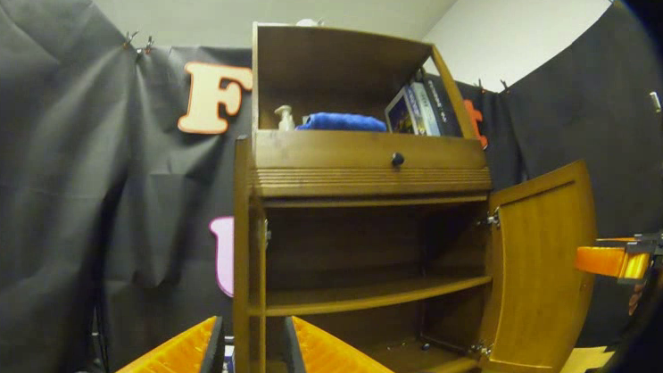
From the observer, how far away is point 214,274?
29.23 inches

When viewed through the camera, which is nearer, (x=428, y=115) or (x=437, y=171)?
(x=437, y=171)

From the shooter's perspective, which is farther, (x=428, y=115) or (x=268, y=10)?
(x=268, y=10)

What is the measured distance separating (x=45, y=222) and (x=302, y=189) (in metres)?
0.524

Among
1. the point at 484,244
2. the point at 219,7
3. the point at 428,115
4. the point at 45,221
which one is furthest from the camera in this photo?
the point at 219,7

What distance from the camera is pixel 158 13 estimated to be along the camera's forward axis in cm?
151.8

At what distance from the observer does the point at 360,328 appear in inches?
30.87

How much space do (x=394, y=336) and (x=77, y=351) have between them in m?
0.911

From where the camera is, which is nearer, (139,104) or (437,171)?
(437,171)

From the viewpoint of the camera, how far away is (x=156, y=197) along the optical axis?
2.275 feet

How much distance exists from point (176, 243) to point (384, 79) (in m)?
0.897

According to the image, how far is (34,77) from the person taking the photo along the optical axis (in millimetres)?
324

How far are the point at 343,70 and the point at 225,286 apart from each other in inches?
33.70

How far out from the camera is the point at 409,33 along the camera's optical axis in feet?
7.702

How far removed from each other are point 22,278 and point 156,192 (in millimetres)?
484

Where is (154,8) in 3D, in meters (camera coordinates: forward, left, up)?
(1.457, 1.220, 1.586)

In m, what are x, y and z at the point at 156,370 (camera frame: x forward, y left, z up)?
(0.074, 0.062, -0.085)

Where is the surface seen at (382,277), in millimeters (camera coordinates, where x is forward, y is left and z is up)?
(830, -169, -312)

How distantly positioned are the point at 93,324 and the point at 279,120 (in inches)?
34.79

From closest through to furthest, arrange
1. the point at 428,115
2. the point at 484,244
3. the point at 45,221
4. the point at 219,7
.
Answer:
1. the point at 45,221
2. the point at 484,244
3. the point at 428,115
4. the point at 219,7

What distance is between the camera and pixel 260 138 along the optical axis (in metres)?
0.507

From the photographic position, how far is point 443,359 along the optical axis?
0.622m

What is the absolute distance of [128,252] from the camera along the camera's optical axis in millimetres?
563
